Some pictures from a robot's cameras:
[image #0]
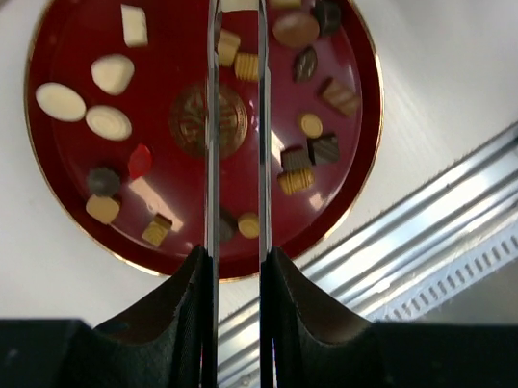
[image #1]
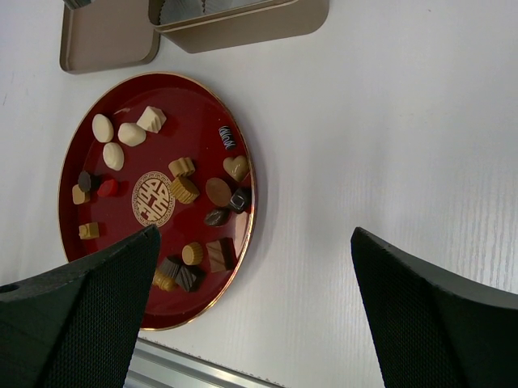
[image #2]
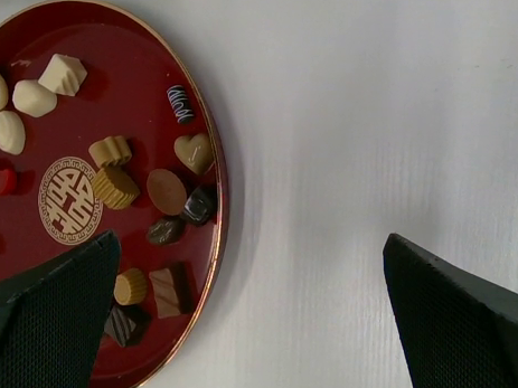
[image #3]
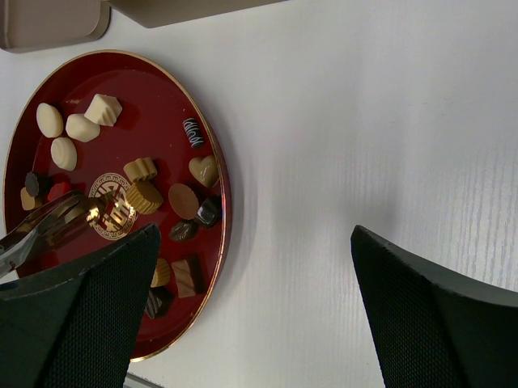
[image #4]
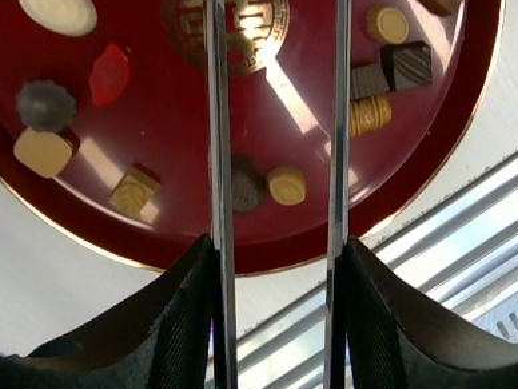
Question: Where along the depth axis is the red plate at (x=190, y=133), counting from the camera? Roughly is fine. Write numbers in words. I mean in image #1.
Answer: Thirty-seven centimetres

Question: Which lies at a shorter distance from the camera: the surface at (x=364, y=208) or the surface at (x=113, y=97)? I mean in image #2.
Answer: The surface at (x=364, y=208)

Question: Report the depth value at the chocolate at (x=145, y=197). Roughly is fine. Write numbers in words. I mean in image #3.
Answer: Twenty-eight centimetres

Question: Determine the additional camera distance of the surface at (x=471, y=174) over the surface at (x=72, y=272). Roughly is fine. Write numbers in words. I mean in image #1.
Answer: Seventeen centimetres

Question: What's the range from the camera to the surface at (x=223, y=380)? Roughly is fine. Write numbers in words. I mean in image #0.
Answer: Forty-three centimetres

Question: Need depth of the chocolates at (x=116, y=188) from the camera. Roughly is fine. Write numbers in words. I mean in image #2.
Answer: Thirty centimetres

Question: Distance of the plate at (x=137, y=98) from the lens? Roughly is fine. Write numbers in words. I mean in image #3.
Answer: Thirty-one centimetres

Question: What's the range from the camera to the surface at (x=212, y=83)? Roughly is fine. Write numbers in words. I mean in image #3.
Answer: Twenty-eight centimetres

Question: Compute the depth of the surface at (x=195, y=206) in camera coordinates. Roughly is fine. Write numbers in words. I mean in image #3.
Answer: Twenty-six centimetres

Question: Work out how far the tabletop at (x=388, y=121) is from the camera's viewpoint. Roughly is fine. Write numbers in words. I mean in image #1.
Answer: Twenty-eight centimetres

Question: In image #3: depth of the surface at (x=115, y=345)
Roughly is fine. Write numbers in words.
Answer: Ten centimetres

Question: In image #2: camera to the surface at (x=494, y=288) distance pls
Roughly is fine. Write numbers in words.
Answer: Ten centimetres

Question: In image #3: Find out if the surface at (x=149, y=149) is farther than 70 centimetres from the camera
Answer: No

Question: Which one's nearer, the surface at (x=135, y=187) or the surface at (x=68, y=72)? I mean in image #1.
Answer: The surface at (x=135, y=187)

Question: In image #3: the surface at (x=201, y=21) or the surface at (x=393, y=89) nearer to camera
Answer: The surface at (x=393, y=89)

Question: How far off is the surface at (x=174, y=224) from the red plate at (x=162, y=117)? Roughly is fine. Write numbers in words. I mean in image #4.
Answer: Seven centimetres

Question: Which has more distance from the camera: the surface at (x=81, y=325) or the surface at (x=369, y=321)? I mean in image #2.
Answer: The surface at (x=369, y=321)

